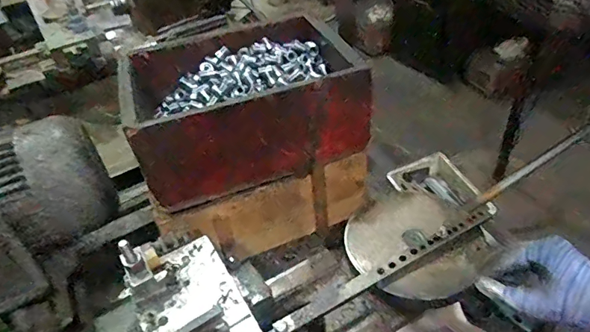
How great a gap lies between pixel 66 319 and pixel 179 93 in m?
0.389

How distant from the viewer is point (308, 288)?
621mm

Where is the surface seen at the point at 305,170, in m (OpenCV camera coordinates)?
(0.018, 0.007, 0.720)

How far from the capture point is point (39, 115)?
121.3cm

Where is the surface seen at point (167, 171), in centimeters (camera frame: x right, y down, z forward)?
(-18.0, 0.8, 62.9)

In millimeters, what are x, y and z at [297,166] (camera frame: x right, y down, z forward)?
(4, 1, 709)

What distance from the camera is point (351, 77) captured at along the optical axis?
2.050 feet

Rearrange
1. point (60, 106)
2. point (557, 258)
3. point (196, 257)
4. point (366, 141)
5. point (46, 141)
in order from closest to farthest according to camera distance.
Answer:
point (557, 258), point (196, 257), point (46, 141), point (366, 141), point (60, 106)

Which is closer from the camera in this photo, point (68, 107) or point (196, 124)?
point (196, 124)

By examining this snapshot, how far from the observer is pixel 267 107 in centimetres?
61.9

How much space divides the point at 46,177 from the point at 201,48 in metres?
0.318

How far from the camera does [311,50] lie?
76.1cm

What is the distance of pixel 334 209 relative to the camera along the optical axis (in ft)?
2.601

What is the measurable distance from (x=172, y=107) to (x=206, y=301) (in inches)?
14.28

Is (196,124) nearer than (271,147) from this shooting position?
Yes

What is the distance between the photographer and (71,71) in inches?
45.70

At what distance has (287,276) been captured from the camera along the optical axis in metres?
0.611

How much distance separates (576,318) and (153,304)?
433 millimetres

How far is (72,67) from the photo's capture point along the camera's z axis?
115.3 cm

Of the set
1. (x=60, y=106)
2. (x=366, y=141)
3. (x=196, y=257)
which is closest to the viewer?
(x=196, y=257)

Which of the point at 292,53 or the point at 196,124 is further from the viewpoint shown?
the point at 292,53

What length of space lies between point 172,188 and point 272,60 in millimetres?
269

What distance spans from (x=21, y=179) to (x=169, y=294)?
28.6 cm
